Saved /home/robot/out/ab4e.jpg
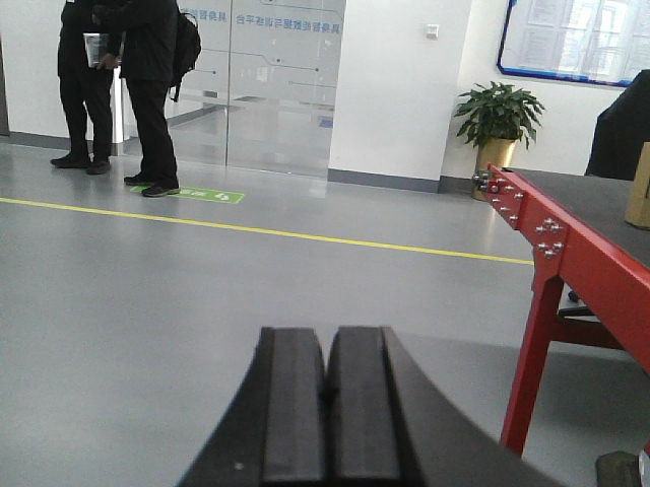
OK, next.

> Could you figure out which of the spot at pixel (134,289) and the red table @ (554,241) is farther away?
the spot at pixel (134,289)
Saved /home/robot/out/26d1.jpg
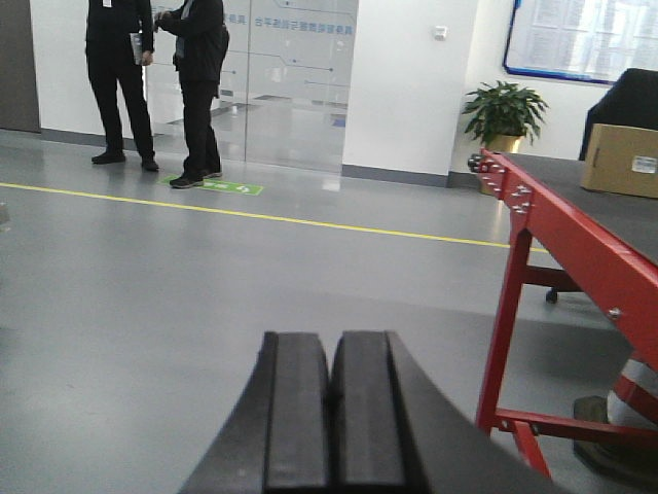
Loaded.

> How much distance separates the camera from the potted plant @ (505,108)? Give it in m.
~3.98 m
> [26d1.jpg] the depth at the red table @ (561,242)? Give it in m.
~0.98 m
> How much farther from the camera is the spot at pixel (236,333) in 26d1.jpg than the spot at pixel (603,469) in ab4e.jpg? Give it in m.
0.51 m
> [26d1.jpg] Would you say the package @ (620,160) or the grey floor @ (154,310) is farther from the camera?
the grey floor
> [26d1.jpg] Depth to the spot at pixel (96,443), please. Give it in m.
~1.32 m
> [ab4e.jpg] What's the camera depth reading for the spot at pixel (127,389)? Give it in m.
~1.51 m
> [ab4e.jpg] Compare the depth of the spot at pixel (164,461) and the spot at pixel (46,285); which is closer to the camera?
the spot at pixel (164,461)
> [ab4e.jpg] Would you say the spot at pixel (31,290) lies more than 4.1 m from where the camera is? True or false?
false
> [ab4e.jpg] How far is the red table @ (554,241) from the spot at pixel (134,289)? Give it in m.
~1.68 m
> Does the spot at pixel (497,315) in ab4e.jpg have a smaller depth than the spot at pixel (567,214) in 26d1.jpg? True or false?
false
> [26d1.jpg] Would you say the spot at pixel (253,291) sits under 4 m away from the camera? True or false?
true
